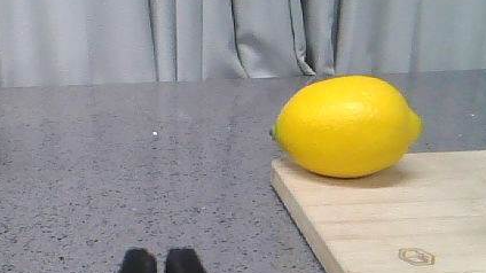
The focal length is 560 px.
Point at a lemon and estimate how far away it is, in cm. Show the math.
Location: (350, 125)
Opposite edges: (305, 168), (389, 84)
Span in pixels = √((389 - 305)² + (168 - 84)²) = 119 px
Real span ≈ 7.4 cm
Distance from the camera = focal length × real span / span in pixels = 560 × 7.4 / 119 = 34.8 cm
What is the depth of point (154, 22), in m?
0.71
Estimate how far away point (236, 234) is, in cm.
34.7
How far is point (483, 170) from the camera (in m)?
0.39
